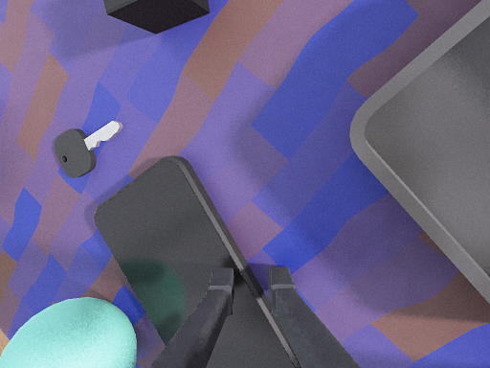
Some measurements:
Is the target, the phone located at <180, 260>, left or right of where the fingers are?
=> It's left for the phone located at <180, 260>.
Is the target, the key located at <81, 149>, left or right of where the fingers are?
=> It's left for the key located at <81, 149>.
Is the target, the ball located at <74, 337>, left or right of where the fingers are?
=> It's left for the ball located at <74, 337>.
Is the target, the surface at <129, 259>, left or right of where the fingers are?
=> It's left for the surface at <129, 259>.
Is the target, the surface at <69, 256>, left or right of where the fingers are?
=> It's left for the surface at <69, 256>.
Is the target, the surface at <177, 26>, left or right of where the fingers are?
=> It's left for the surface at <177, 26>.
